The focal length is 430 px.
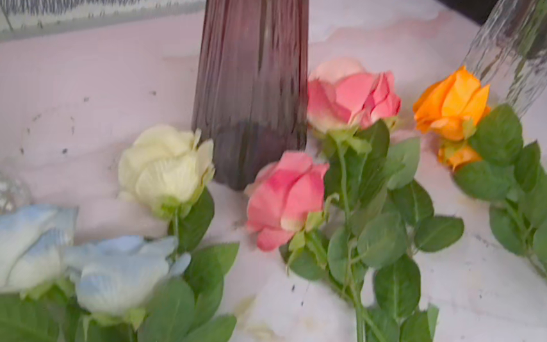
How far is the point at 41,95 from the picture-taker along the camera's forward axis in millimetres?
438

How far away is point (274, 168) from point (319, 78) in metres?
0.090

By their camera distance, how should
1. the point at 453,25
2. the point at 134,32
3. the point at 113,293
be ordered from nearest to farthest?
1. the point at 113,293
2. the point at 134,32
3. the point at 453,25

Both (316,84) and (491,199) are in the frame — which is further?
(491,199)

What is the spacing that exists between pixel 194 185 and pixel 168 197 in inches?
0.84

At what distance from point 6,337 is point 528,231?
40.7cm

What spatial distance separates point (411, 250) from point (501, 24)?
0.677 ft

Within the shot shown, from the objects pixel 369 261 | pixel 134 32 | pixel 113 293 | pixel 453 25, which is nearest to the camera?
pixel 113 293

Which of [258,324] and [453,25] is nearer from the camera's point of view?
[258,324]

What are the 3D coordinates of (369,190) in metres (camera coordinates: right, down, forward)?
(0.079, 0.016, 0.350)

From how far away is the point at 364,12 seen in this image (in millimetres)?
567

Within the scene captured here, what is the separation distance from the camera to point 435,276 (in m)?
0.359

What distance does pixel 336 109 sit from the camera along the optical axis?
35.8 centimetres

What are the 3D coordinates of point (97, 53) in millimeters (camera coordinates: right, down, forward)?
(-181, -111, 479)

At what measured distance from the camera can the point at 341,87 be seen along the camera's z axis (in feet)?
1.207

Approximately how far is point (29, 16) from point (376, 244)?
1.439 feet

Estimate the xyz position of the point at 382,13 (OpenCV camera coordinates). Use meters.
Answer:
(0.139, -0.182, 0.569)

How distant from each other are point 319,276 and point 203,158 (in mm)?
128

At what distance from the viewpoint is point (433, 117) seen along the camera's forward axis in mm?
394

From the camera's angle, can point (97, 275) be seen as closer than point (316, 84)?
Yes

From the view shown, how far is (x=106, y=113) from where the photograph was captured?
0.432m

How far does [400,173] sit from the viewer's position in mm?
393

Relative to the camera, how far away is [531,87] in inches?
15.90
